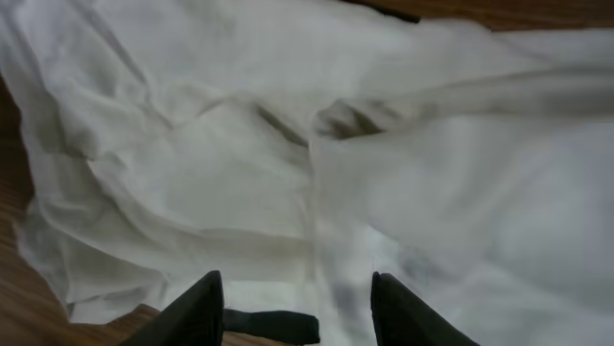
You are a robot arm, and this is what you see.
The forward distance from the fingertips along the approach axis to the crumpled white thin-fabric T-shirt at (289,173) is 0.070 metres.
